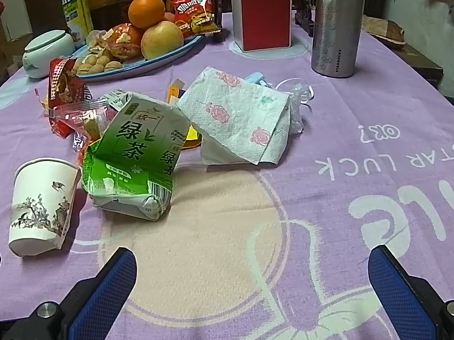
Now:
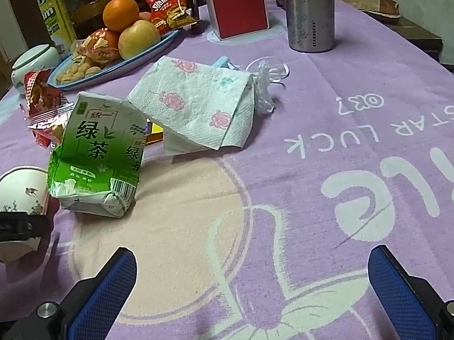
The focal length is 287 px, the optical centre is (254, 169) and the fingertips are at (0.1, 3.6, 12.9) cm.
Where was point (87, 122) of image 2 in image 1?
[131, 122]
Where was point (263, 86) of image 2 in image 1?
[296, 107]
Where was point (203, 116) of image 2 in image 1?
[244, 131]
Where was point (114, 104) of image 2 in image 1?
[164, 109]
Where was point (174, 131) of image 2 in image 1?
[219, 143]
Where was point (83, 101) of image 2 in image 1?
[135, 102]
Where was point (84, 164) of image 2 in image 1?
[119, 164]
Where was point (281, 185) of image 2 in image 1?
[314, 203]
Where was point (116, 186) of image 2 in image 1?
[154, 189]
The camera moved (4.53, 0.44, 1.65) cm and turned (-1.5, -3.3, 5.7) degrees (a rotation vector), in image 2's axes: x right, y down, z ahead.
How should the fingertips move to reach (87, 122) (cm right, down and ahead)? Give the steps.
Match in image 1: (131, 122)
Lens distortion: too large to triangulate
Estimated depth ≈ 20.2 cm
Right of the camera ≈ -13.5 cm
Down from the camera ≈ -3.9 cm
From the fingertips = (right, down, depth) − fingertips = (-13.5, -3.9, 20.2) − (0.1, 3.6, 12.9) = (-13.6, -7.5, 7.3) cm
Would closing now pinch that exact spot? no
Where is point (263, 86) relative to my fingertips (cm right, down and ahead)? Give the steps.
Match in image 1: (296, 107)
Lens distortion: small
Corrected for the turn = (296, 107) rotated by (1.5, 3.3, -5.7) degrees = (306, 94)
Parallax in x = 306 − 263 = 43 px
Pixels from centre = 306 − 254 = 52 px
Depth = (focal length × move right − pixels from centre × move ahead) ÷ parallax = (287 × 4.53 − 52 × 1.65) ÷ 43 = (1300.11 − 85.8) ÷ 43 = 1214.31 ÷ 43 = 28.2 cm
Right of the camera ≈ 1.0 cm
Down from the camera ≈ -8.5 cm
From the fingertips = (right, down, depth) − fingertips = (1.0, -8.5, 28.2) − (0.1, 3.6, 12.9) = (0.9, -12.1, 15.3) cm
Would closing now pinch that exact spot? no
